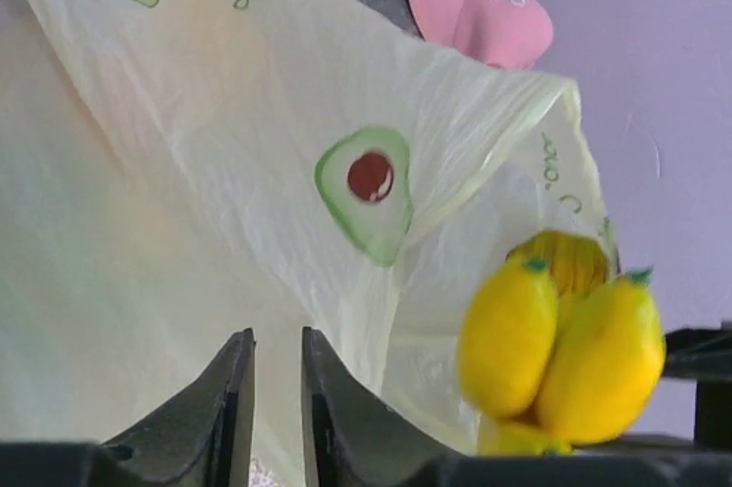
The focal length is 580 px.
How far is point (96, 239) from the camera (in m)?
0.255
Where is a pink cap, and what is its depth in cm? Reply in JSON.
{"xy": [482, 16], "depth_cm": 67.3}
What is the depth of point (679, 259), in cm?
80.5
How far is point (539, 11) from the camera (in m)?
0.700
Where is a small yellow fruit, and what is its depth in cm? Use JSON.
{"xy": [507, 331], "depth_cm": 20.5}
